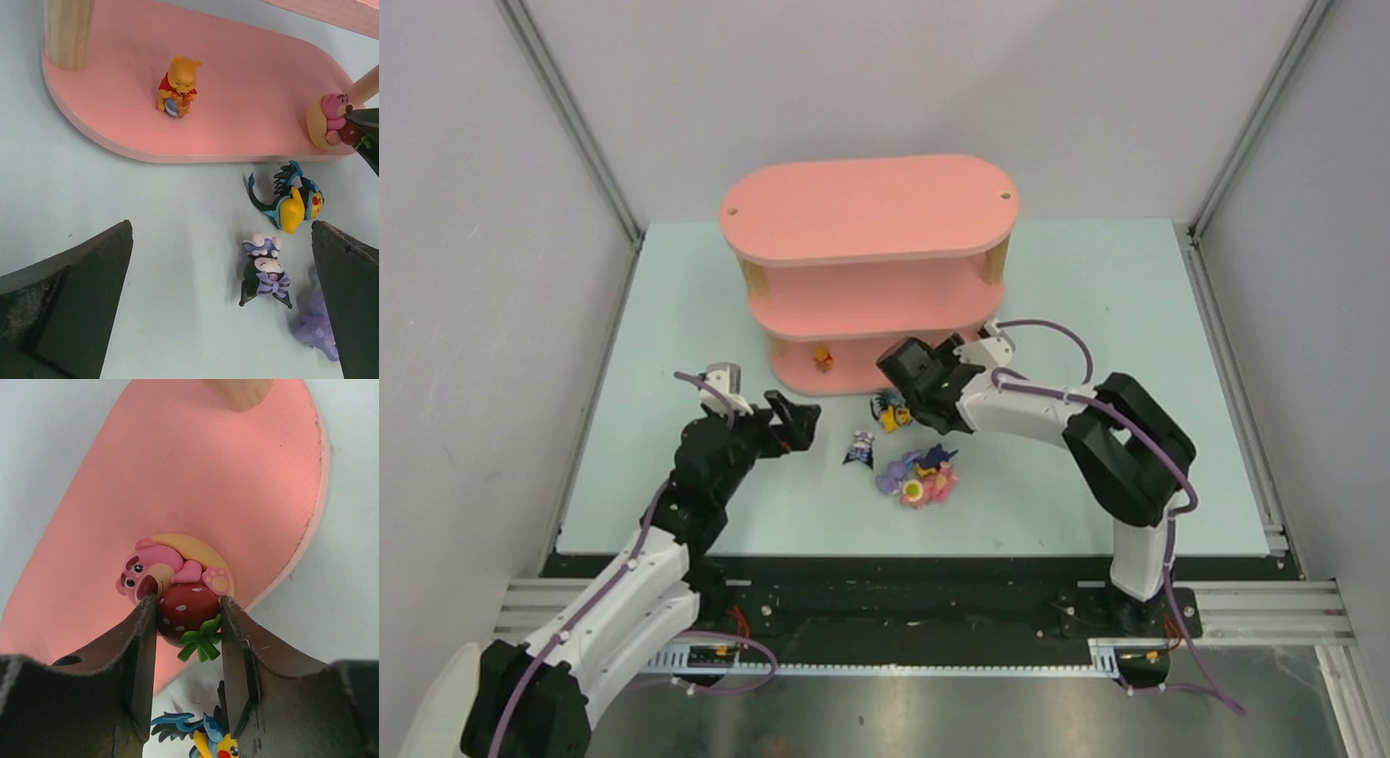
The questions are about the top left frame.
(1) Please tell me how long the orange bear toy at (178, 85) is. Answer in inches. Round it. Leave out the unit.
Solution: 2
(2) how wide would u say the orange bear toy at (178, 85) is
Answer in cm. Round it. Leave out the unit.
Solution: 3
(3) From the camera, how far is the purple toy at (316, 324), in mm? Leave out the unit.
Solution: 266
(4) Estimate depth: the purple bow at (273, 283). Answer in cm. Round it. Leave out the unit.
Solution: 26
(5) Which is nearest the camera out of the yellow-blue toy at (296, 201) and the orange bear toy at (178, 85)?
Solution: orange bear toy
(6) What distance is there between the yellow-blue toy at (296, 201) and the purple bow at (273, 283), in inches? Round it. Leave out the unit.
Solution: 3
